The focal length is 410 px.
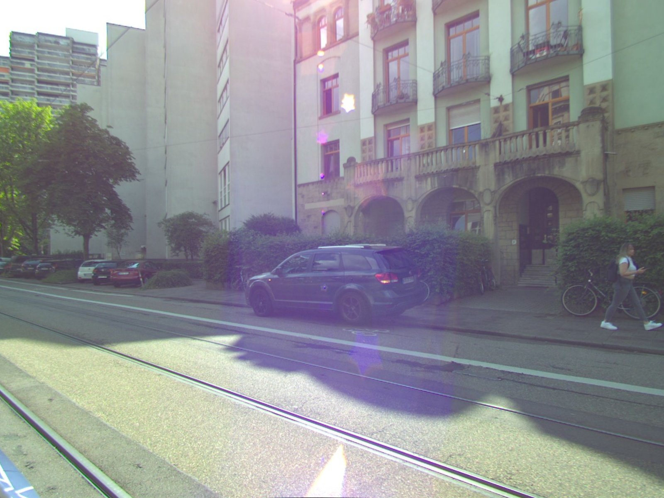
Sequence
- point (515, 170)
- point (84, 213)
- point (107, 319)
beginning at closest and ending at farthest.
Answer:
point (107, 319), point (515, 170), point (84, 213)

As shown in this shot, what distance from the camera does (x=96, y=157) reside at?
27.0 metres

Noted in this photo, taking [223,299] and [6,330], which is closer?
[6,330]

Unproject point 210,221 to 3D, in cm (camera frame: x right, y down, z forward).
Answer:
(-1019, -220, 3434)

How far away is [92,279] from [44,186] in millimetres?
10372

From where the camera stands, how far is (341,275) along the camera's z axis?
8.87 metres

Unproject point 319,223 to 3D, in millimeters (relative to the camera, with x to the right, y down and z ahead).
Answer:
(-659, -1371, 22421)

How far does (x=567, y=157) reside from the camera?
514 inches

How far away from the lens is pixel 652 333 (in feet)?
24.5

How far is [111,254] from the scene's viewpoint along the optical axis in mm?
42694

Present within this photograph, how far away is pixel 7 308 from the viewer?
41.3 feet

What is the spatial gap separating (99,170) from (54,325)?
20.8 meters

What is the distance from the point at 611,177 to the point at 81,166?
29.7 m

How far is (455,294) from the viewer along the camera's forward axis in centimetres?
1216

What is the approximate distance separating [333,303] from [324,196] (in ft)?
45.1

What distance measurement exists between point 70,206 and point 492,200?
83.7 ft

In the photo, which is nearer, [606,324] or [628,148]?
[606,324]

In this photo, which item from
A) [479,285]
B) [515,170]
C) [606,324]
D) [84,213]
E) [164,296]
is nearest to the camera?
[606,324]

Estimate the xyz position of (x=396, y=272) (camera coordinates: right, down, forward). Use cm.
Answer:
(131, 45, 842)

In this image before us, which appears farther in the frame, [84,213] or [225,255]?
[84,213]

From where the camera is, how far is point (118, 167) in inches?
1112

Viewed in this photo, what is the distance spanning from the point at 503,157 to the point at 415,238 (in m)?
5.01

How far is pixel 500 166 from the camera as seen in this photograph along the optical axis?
564 inches
